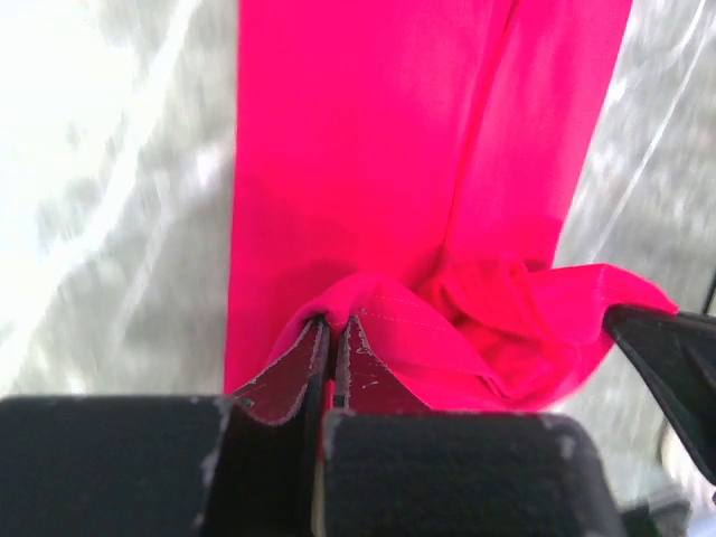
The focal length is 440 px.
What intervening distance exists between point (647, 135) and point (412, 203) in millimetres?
204

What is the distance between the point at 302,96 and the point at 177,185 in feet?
0.213

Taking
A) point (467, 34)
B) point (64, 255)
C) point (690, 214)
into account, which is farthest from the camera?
point (690, 214)

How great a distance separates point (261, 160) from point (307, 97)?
34 millimetres

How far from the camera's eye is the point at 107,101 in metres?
0.157

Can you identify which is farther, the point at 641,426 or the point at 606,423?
the point at 641,426

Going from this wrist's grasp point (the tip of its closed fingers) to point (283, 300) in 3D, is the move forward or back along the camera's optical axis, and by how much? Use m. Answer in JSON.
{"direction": "forward", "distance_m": 0.057}

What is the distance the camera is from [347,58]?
193 millimetres

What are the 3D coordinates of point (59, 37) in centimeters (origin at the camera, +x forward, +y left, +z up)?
(14.7, 10.1, 7.9)

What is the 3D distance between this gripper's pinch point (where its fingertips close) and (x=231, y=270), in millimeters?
68

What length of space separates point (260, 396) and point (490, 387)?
13.8 centimetres

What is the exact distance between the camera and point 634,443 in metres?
0.412

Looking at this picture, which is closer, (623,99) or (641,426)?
(623,99)

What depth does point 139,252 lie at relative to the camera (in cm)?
17.4

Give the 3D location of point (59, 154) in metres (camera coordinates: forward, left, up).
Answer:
(0.155, 0.106, 0.042)

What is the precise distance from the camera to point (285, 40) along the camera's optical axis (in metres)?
0.180

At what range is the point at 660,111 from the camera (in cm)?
30.8

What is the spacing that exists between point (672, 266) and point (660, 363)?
217mm

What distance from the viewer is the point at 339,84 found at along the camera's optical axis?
0.195 meters

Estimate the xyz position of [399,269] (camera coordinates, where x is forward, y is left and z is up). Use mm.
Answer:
(232, -23, 1)

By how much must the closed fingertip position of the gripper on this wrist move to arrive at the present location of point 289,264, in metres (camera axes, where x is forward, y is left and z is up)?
(0.054, 0.025, 0.021)

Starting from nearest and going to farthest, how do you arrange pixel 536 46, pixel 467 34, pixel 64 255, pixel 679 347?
pixel 64 255 → pixel 679 347 → pixel 467 34 → pixel 536 46

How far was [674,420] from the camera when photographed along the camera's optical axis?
191 millimetres

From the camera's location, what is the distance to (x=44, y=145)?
0.152 metres

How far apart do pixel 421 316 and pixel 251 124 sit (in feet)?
0.345

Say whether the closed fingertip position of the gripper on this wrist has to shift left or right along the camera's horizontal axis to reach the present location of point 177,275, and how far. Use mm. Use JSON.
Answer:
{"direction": "left", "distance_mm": 69}

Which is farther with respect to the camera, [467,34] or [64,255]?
[467,34]
